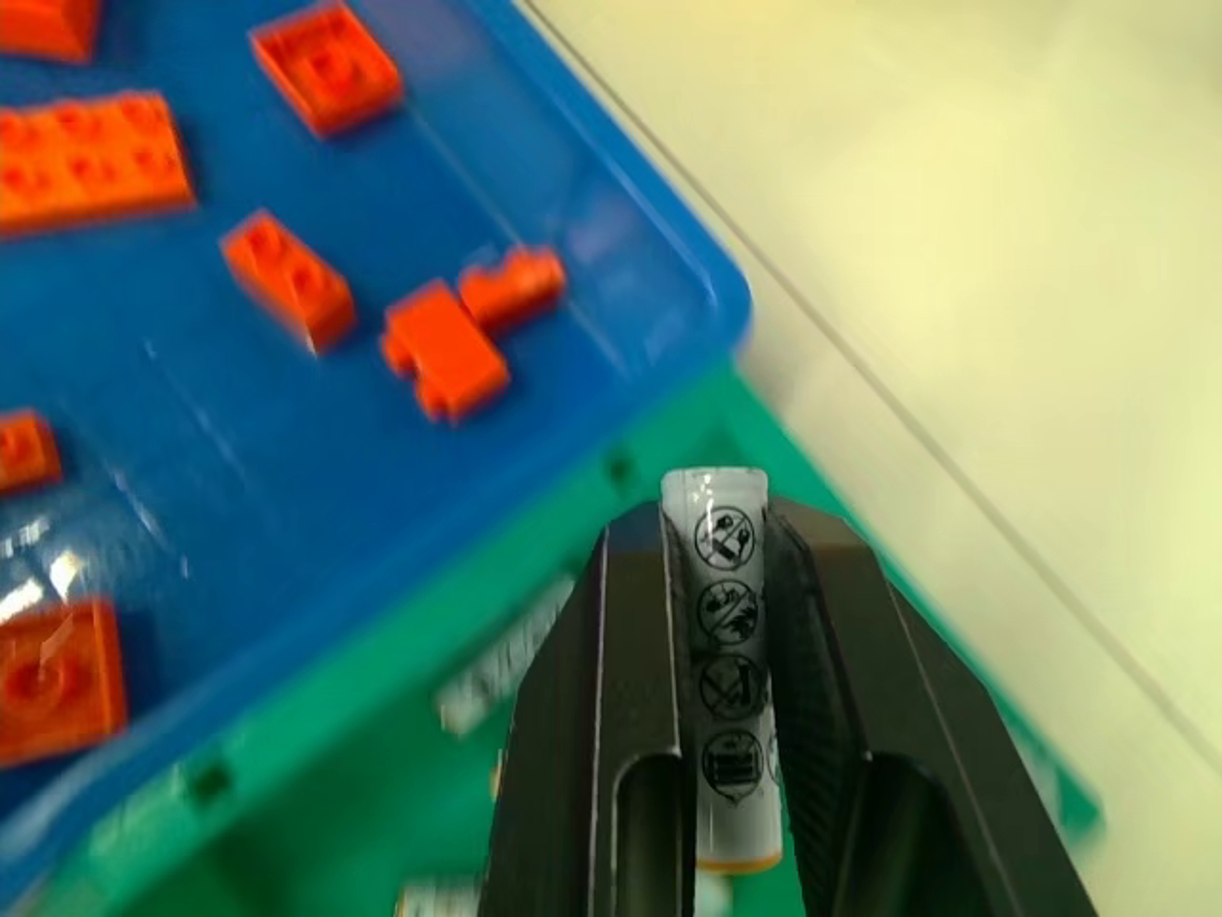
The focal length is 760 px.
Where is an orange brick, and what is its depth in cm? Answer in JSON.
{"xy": [62, 660], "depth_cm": 16.7}
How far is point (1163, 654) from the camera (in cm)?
24.0
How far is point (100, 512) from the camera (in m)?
0.185
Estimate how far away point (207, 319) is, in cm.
20.2
